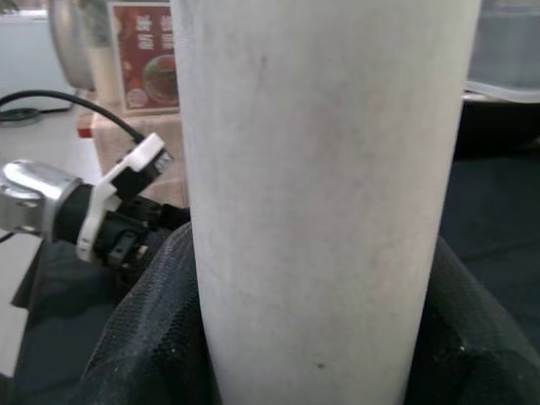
Q1. Work out how far the spot at column 67, row 384 is from the leg at column 327, row 180. Use centimeters.
A1. 25.0 cm

Q2. Which of these two is further from the camera: the spot at column 317, row 221, the spot at column 100, row 284?
A2. the spot at column 100, row 284

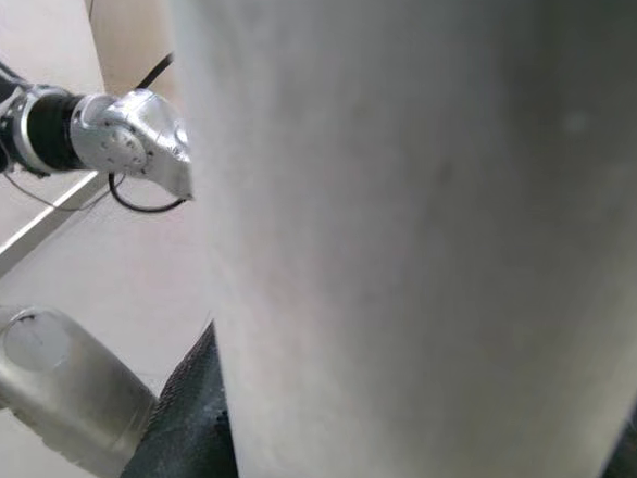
Q3. Work out how far the leg at column 432, row 241 is from the spot at column 14, row 139. Use centimeters.
A3. 40.1 cm

Q4. Which of these two is further from the camera: the leg at column 432, row 241, the spot at column 19, row 82?
A4. the spot at column 19, row 82

